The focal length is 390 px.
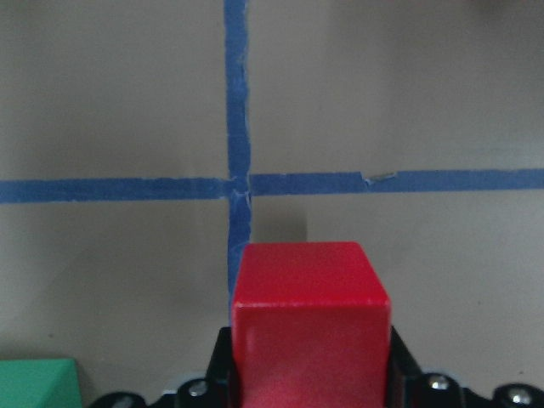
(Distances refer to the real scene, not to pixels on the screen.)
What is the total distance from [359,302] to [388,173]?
76 millimetres

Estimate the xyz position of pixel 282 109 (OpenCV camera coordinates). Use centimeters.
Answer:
(0.4, -4.1, 16.7)

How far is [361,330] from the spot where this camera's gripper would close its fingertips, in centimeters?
4.4

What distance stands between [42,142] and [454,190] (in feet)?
0.596

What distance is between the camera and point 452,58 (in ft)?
0.548

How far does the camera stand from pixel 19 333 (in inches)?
7.29

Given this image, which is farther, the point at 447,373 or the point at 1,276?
the point at 1,276

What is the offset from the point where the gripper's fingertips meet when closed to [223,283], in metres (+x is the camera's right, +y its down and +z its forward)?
(-0.037, -0.021, 0.026)

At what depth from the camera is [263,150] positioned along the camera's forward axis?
17.1 cm

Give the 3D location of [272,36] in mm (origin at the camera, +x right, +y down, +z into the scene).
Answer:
(-1, -68, 159)

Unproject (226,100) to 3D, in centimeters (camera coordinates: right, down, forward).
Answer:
(-2.0, -4.4, 16.5)

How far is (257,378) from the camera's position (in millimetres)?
125

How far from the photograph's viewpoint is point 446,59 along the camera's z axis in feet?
0.548

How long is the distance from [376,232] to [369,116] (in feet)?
0.177

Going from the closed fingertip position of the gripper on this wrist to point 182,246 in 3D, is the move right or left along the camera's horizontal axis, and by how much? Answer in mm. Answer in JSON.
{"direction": "left", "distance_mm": 54}

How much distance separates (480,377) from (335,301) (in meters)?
0.146

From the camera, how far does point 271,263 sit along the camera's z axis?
147 millimetres

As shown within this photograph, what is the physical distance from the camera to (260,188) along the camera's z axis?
6.92 inches

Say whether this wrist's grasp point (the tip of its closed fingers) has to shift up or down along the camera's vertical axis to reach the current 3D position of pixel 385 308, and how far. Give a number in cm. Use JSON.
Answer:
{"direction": "up", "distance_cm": 2.5}

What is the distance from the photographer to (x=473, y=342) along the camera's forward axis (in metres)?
0.207

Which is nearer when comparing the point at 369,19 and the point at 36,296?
the point at 369,19

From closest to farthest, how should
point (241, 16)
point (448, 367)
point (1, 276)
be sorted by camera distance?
point (448, 367)
point (241, 16)
point (1, 276)

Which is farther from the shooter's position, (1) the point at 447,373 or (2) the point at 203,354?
(2) the point at 203,354

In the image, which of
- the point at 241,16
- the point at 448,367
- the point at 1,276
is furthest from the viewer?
the point at 1,276

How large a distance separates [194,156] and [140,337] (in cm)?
9.2

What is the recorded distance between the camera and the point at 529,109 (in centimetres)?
17.6

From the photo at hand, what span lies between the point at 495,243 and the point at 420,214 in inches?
1.67
